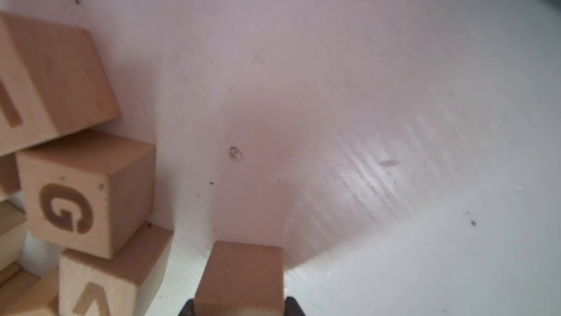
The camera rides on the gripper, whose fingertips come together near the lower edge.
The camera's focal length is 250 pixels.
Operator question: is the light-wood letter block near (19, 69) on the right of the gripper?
no
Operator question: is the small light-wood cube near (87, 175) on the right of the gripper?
no
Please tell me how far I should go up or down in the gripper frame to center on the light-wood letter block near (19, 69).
0.082 meters up
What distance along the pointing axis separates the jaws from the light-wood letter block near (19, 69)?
0.005 meters
